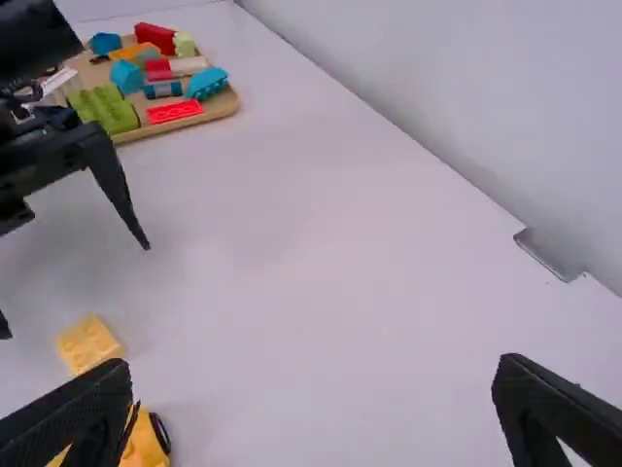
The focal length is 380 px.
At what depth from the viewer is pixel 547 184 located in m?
0.391

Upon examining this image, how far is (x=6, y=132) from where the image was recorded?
231mm

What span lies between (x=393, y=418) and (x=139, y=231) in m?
0.220

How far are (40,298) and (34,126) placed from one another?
0.143 metres

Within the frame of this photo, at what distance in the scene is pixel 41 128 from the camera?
0.802ft

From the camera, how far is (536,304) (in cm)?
33.7

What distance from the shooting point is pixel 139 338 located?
0.291 meters

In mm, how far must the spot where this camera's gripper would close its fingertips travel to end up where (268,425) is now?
189

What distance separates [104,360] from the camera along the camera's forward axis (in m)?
0.262

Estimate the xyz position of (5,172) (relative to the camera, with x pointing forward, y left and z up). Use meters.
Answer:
(0.226, 0.184, 0.039)

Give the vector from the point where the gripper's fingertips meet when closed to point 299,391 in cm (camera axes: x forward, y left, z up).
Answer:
(17.9, 1.0, -7.5)

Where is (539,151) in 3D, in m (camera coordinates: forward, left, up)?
(0.385, -0.232, 0.088)

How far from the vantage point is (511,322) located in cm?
32.3

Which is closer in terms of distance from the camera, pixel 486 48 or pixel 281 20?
pixel 486 48

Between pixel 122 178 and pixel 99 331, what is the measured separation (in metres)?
0.111

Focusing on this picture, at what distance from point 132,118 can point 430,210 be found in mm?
352

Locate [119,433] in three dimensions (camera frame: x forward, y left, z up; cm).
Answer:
(8.9, 4.6, -4.6)

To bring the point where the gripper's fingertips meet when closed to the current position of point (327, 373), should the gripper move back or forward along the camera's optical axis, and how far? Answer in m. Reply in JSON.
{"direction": "forward", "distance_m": 0.188}

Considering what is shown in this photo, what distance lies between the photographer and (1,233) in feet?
0.879

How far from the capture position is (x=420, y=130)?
0.508m

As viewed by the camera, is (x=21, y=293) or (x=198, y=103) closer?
(x=21, y=293)

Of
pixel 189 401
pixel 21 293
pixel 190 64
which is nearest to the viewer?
pixel 189 401

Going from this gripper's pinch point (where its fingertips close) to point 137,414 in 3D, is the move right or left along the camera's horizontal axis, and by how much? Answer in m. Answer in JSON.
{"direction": "left", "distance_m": 0.108}

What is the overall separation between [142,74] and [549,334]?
554mm

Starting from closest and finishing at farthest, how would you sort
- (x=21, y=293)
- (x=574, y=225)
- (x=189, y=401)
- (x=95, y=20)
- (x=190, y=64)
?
1. (x=189, y=401)
2. (x=21, y=293)
3. (x=574, y=225)
4. (x=190, y=64)
5. (x=95, y=20)

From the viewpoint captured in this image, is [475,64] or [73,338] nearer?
[73,338]

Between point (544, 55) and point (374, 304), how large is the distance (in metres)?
0.278
